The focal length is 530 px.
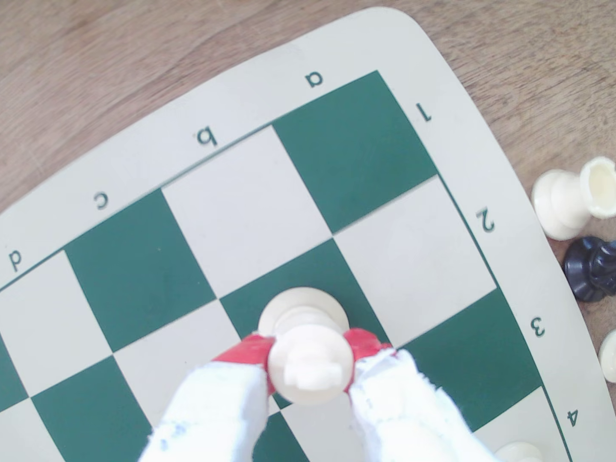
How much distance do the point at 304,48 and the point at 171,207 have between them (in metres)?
0.064

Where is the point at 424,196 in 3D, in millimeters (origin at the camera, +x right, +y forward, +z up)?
(34, 152, 10)

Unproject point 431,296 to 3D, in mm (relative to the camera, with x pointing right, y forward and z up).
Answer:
(36, 148, -19)

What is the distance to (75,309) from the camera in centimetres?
14.8

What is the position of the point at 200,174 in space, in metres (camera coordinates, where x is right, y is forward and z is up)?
(-0.032, 0.153, 0.017)

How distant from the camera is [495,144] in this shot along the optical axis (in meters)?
0.154

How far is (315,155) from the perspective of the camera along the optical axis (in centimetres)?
15.4

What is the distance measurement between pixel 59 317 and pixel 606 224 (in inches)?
7.18

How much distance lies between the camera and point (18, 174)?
15.4 centimetres

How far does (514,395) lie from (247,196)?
0.102 metres

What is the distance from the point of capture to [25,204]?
152 mm

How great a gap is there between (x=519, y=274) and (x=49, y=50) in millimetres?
177

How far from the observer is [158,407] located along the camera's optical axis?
0.473ft

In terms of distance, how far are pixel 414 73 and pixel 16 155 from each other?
0.136 meters

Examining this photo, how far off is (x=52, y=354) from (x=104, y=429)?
1.14 inches

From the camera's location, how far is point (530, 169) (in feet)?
0.506

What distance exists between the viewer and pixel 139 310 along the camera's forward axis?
14.8 centimetres

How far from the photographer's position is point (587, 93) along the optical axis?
158 millimetres
